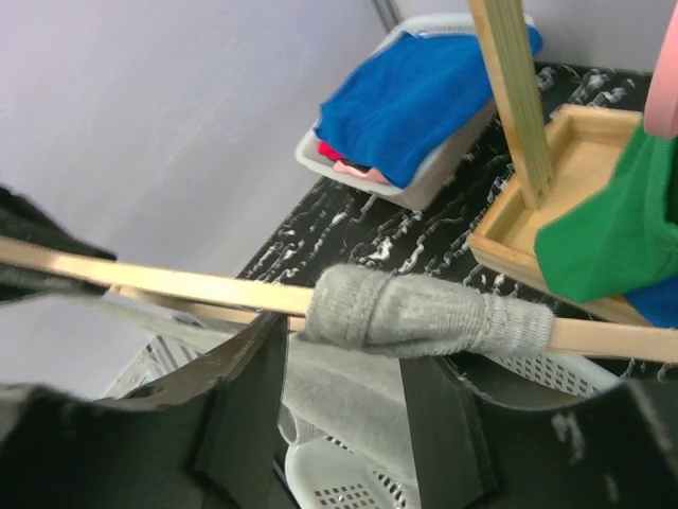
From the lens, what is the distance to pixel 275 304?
4.63 inches

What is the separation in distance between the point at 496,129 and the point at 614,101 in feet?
0.524

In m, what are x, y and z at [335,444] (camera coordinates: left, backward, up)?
(0.009, -0.449, -0.202)

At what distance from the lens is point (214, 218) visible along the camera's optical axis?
2.569 ft

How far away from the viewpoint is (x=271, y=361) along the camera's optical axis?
4.68 inches

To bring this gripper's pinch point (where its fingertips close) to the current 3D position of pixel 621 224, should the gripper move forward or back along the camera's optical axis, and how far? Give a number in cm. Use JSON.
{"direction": "forward", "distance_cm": 12.7}

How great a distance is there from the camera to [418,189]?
0.588 metres

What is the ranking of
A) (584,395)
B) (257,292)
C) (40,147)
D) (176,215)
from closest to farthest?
1. (257,292)
2. (584,395)
3. (40,147)
4. (176,215)

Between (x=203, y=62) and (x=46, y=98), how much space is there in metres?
0.229

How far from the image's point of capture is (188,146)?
2.295ft

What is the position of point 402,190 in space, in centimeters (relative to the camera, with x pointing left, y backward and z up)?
(-7.6, -53.9, 8.9)

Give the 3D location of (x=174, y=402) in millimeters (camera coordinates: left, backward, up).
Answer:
(26, -64, -22)

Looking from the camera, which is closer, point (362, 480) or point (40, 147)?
point (362, 480)

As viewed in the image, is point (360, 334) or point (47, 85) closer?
point (360, 334)

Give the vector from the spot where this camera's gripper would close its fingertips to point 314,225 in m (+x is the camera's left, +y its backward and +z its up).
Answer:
(0.051, -0.602, 0.080)

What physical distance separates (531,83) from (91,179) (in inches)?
24.46

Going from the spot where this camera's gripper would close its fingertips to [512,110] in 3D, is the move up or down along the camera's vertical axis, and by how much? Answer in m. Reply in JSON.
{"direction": "up", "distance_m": 0.169}

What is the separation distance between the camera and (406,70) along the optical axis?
64.8 cm

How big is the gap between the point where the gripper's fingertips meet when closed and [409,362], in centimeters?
3.8

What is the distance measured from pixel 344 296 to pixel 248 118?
70.9 cm

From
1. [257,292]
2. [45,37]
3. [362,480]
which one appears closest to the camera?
[257,292]

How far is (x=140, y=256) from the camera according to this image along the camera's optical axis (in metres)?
0.729

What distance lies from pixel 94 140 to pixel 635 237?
0.681m

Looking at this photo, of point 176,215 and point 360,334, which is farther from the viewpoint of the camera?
point 176,215

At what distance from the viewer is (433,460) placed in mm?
88

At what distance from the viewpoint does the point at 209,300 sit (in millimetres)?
130

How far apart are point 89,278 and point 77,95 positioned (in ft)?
1.878
